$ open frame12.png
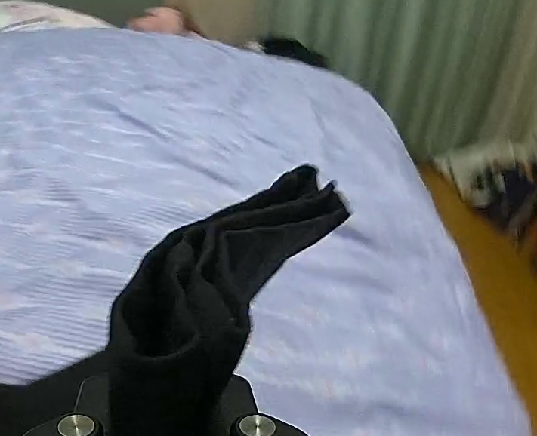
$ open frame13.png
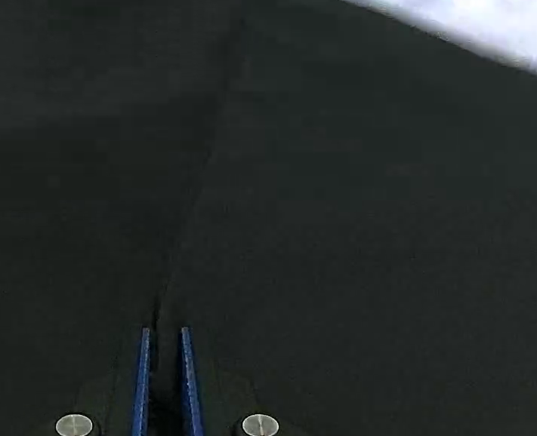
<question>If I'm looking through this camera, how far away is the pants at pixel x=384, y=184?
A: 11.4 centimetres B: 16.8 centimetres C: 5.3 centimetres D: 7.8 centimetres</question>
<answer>B</answer>
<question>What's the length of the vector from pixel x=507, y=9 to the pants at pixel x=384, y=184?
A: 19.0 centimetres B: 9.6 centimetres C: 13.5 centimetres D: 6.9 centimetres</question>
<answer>A</answer>
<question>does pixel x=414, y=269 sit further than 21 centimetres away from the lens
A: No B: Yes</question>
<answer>A</answer>
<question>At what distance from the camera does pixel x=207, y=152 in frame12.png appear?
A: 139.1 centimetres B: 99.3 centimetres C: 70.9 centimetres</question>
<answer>C</answer>
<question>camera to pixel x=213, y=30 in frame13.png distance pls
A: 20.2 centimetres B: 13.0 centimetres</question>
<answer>A</answer>
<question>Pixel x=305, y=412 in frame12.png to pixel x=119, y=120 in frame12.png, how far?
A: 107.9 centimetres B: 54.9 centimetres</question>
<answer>B</answer>
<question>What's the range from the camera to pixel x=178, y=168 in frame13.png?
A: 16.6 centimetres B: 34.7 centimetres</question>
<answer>A</answer>
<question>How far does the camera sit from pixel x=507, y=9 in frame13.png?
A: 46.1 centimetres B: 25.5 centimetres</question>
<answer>B</answer>
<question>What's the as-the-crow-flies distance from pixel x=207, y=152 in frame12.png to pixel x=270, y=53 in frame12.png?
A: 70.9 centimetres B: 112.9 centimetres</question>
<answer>B</answer>
